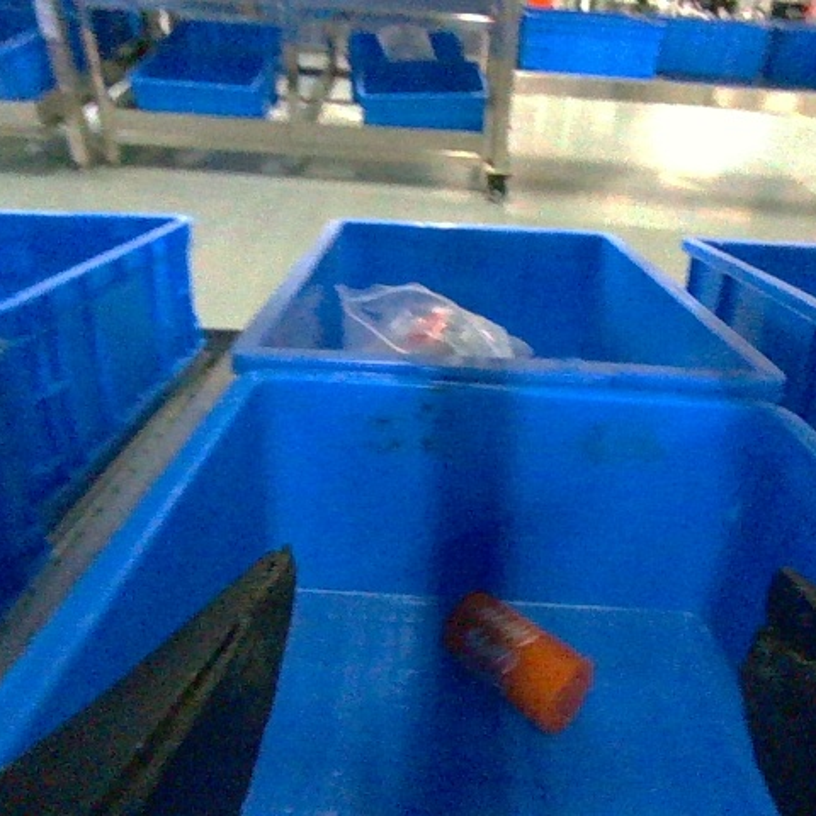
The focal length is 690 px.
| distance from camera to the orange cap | 38.1 cm. |
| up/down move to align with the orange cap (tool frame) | Down 23.5 cm. |
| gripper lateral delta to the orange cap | Right 3.5 cm. |
